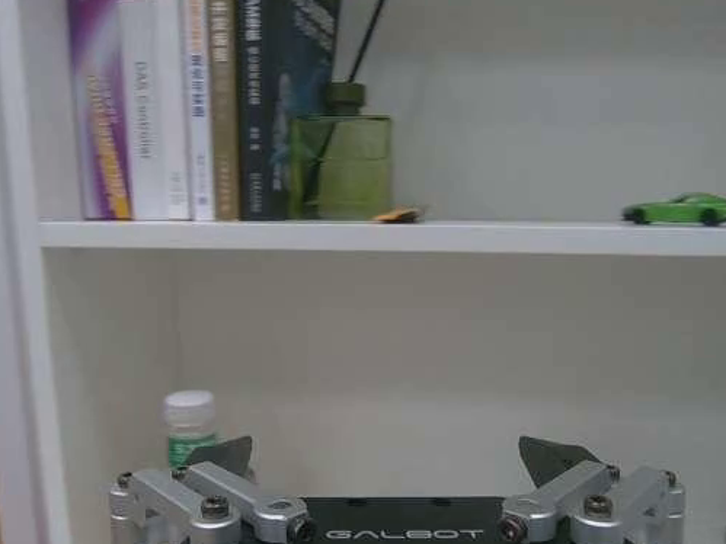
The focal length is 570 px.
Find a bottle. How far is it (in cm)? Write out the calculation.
Position in the image: (188, 409)
Endpoints: (167, 430), (215, 425)
Size in the image = sqrt((215 - 167)^2 + (430 - 425)^2) = 48 px
Actual size ≈ 3.7 cm
Depth = focal length * actual size / size in the image = 570 * 3.7 / 48 = 43.9 cm
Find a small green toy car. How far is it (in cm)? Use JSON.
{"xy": [709, 210], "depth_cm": 42.0}
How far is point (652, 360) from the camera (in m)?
0.632
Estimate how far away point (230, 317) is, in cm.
66.7
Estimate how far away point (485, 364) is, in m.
0.649
